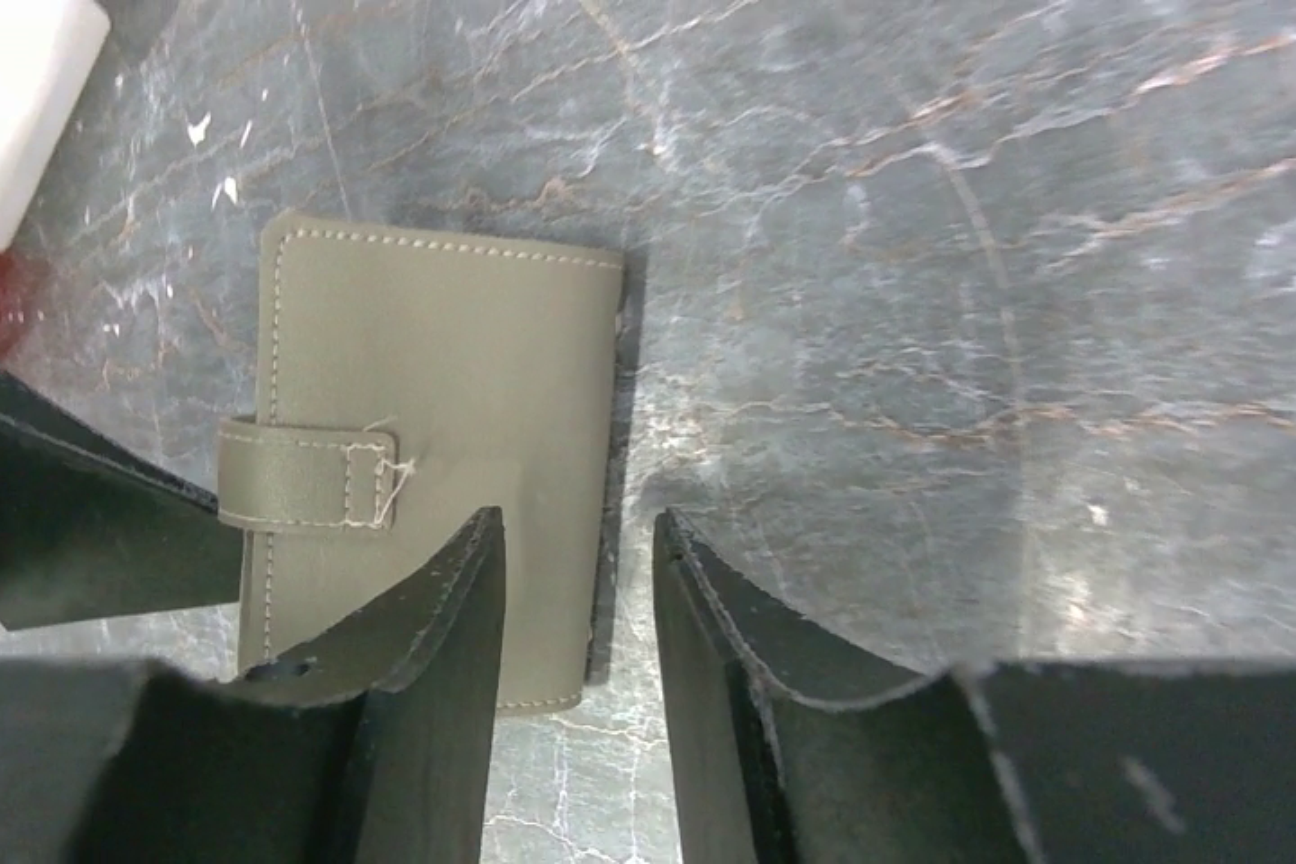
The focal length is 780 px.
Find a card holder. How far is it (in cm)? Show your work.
Pixel: (434, 333)
Edge pixels: (221, 443), (604, 487)
Size in the image = sqrt((604 - 221)**2 + (487 - 443)**2) = 386 px
True size ~ 8.1 cm
Depth = focal length * true size / size in the image = 780 * 8.1 / 386 = 16.4 cm
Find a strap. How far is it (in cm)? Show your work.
Pixel: (306, 477)
Edge pixels: (220, 472), (395, 485)
Size in the image = sqrt((395 - 220)**2 + (485 - 472)**2) = 175 px
True size ~ 3.4 cm
Depth = focal length * true size / size in the image = 780 * 3.4 / 175 = 15.2 cm
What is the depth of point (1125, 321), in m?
0.14
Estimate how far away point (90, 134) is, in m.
0.27
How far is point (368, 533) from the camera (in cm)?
15.9
